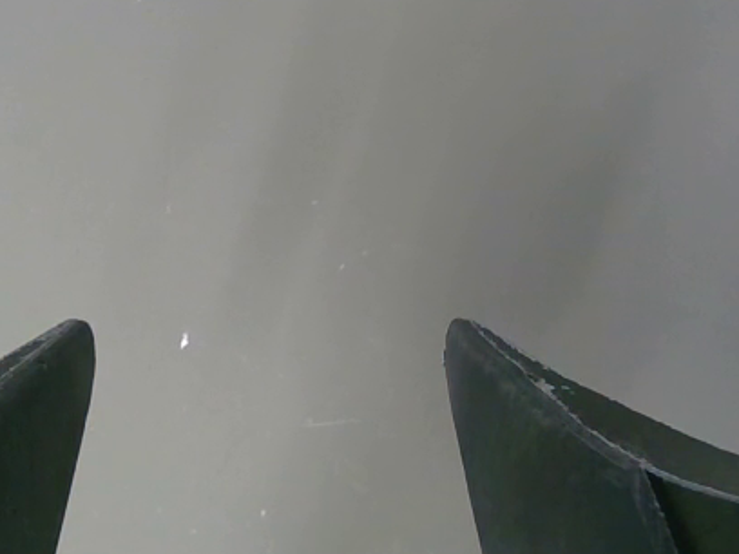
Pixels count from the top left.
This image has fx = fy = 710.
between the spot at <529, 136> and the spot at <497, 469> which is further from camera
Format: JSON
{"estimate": "spot at <529, 136>"}
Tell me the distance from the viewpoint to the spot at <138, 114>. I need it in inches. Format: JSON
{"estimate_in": 12.2}
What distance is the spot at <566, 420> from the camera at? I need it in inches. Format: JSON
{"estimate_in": 3.8}
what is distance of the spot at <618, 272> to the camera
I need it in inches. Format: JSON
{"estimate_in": 9.8}
